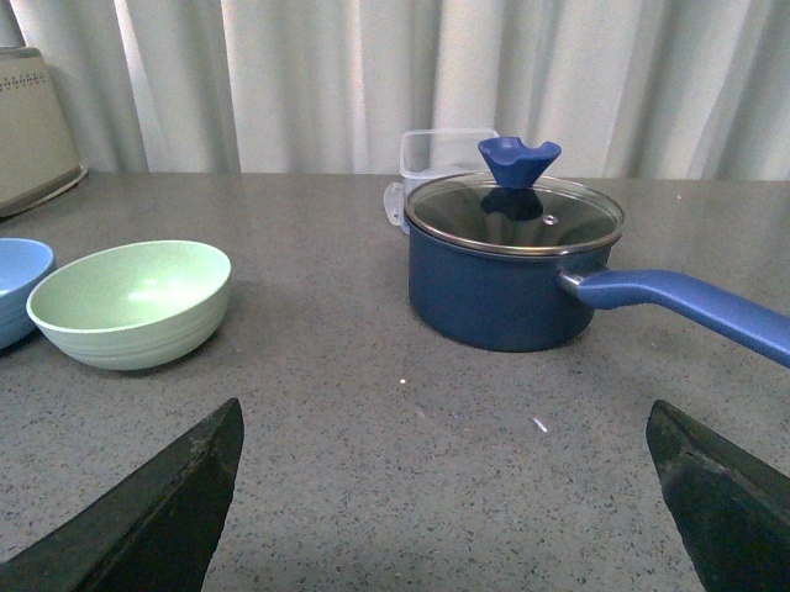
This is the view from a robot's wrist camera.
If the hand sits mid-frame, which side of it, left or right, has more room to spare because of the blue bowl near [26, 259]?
right
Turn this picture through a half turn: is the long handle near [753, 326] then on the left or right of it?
left
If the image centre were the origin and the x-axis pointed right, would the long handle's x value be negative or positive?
positive
